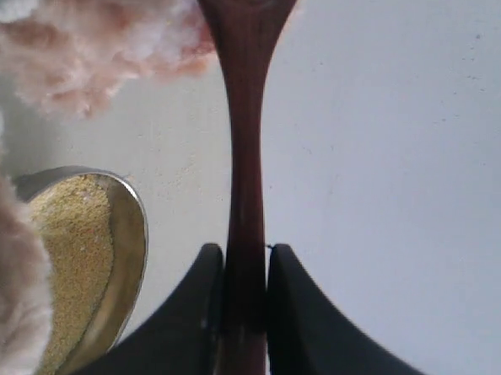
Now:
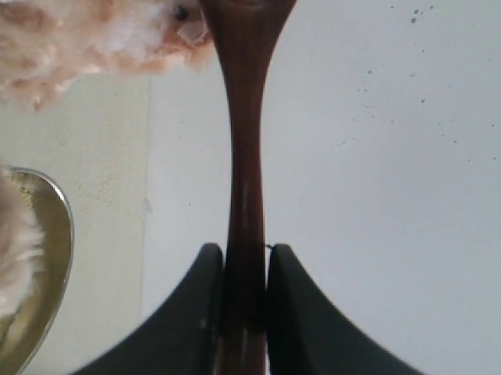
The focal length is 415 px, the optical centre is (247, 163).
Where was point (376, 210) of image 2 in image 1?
[483, 195]
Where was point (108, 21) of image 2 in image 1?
[125, 28]
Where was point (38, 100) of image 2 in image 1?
[87, 108]
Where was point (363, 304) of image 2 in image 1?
[466, 299]
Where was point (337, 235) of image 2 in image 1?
[434, 223]
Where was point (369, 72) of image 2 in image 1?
[475, 35]
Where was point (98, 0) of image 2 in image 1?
[105, 8]
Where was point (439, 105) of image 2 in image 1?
out of view
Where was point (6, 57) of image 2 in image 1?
[32, 75]
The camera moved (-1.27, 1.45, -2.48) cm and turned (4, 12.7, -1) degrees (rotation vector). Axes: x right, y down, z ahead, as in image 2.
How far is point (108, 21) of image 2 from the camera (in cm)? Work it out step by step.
In image 1: (125, 28)
Lens distortion: small
Without the rotation = (125, 28) rotated by (-4, -12.7, 1) degrees = (23, 45)
Disparity in x = 23 - 108 = -85 px
Pixels from centre = 23 - 247 = -224 px
Depth = (focal length · move right - pixels from centre · move ahead) / disparity = (415 · (-1.27) - (-224) · (-2.48)) / (-85) = (-527.05 - 555.52) / (-85) = -1082.57 / (-85) = 12.7 cm
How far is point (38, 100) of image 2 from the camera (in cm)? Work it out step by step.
In image 1: (87, 108)
Lens distortion: small
Without the rotation = (87, 108) rotated by (-4, -12.7, 1) degrees = (-28, 129)
Disparity in x = -28 - 38 = -66 px
Pixels from centre = -28 - 247 = -275 px
Depth = (focal length · move right - pixels from centre · move ahead) / disparity = (415 · (-1.27) - (-275) · (-2.48)) / (-66) = (-527.05 - 682) / (-66) = -1209.05 / (-66) = 18.3 cm
